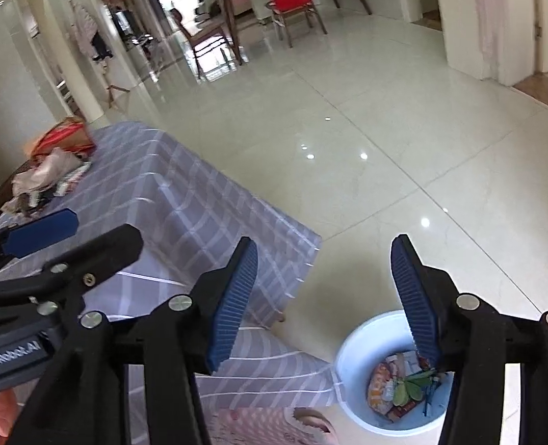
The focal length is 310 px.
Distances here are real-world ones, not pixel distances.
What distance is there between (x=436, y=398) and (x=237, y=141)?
5.143 ft

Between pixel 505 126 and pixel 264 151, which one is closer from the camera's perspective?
pixel 505 126

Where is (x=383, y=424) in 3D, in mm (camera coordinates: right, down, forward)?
(220, 481, 584)

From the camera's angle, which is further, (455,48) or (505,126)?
(455,48)

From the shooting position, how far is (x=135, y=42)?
4.047 metres

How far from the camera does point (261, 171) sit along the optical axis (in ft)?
4.850

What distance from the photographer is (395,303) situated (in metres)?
0.827

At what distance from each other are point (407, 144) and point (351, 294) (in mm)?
700

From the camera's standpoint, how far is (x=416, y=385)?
61.7 centimetres

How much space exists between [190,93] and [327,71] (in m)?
1.410

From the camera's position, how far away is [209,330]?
0.077 m

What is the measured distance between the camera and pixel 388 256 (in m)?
0.932

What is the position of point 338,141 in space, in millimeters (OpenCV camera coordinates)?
(295, -368, 1389)

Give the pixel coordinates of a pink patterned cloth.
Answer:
(266, 440)

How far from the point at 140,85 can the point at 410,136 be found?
4.051 metres

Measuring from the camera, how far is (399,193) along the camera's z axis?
3.481 ft

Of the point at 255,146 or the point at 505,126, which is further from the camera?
the point at 255,146

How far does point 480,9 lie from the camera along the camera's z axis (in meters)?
0.958
